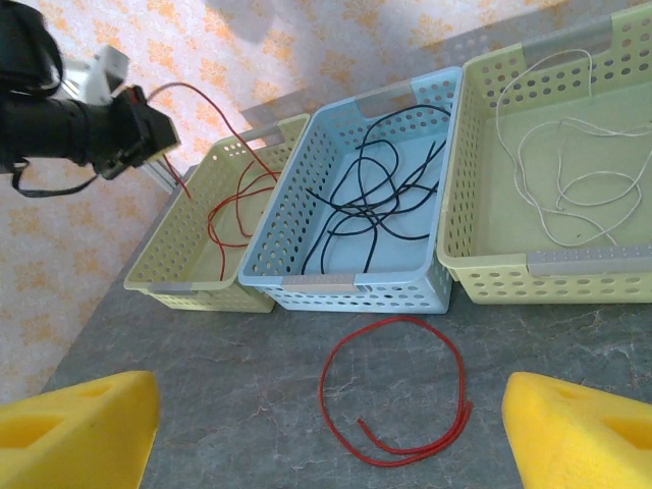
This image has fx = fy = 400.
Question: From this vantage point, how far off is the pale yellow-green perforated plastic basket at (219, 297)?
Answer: 47.3 cm

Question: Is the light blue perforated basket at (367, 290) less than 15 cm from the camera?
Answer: No

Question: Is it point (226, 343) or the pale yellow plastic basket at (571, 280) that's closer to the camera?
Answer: The pale yellow plastic basket at (571, 280)

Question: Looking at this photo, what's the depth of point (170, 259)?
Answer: 58.3 cm

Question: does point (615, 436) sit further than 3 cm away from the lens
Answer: Yes

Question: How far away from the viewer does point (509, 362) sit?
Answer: 31.8 cm

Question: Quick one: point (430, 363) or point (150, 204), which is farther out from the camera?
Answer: Point (150, 204)

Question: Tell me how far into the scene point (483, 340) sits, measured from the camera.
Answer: 33.8 cm

